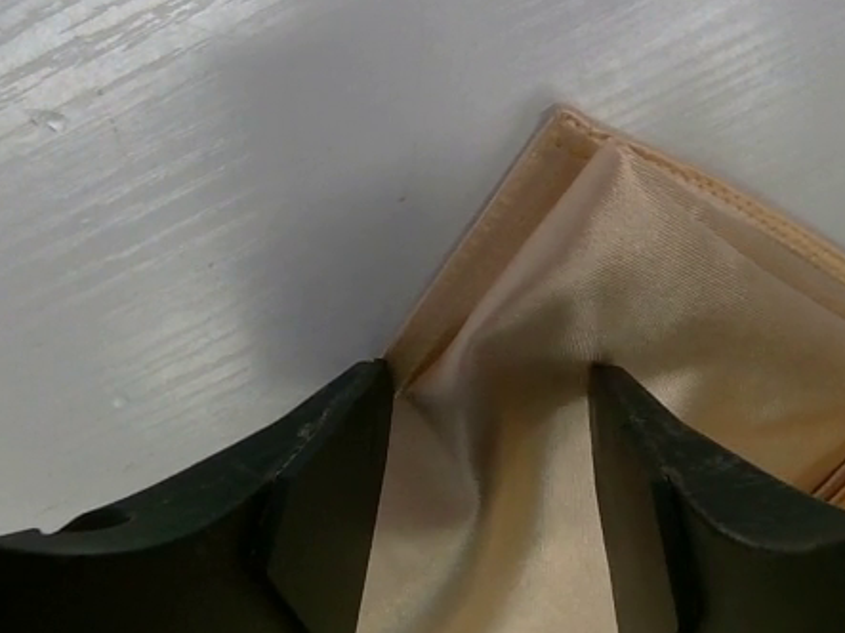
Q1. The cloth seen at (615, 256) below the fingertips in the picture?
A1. no

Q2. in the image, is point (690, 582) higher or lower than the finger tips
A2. lower

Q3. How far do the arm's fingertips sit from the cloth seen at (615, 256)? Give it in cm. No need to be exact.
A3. 3 cm

